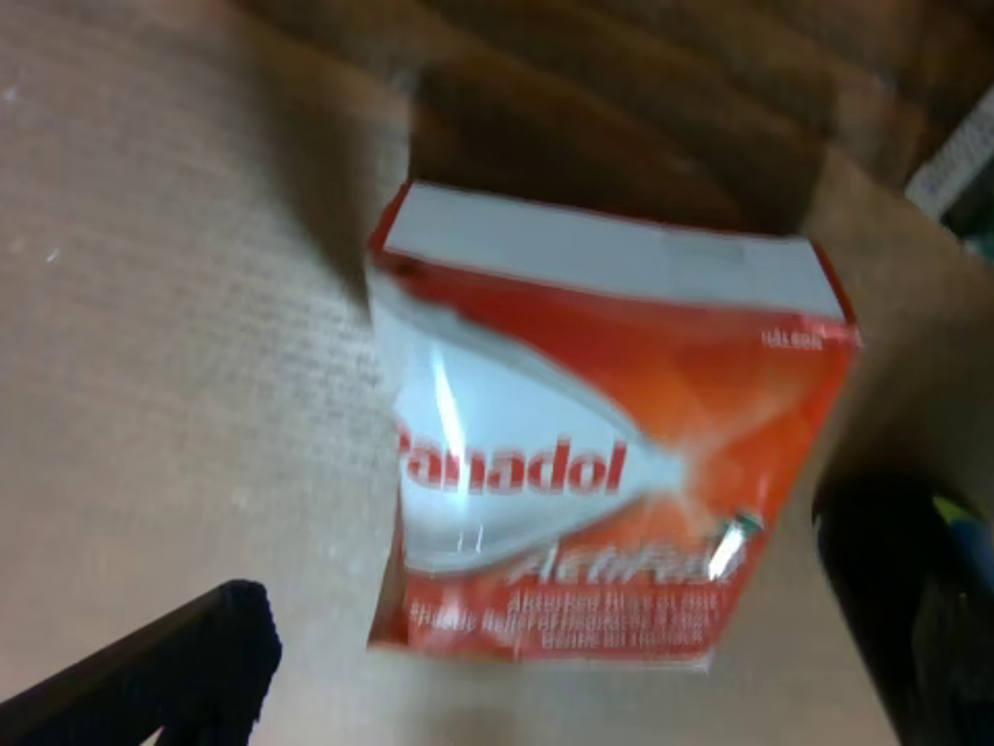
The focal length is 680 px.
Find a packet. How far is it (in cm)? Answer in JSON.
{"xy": [618, 351], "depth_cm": 9.2}
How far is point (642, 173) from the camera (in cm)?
11.3
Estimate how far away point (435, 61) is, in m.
0.102
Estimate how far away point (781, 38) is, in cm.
10.3
